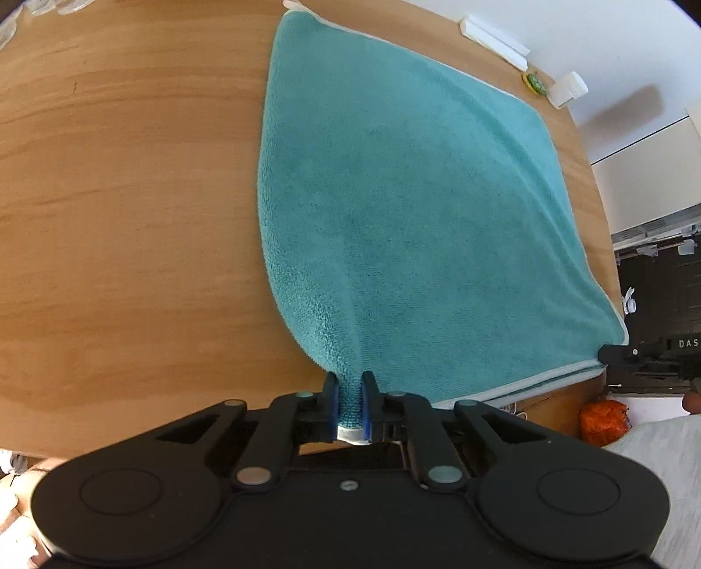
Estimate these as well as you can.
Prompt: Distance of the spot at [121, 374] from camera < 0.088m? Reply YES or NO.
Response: NO

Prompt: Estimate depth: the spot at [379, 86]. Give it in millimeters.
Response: 249mm

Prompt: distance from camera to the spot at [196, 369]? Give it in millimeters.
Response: 183mm

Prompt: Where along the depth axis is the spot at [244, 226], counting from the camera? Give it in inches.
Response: 8.2in

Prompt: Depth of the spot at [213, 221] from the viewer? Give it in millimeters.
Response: 202mm

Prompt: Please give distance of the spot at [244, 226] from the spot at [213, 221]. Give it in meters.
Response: 0.022m

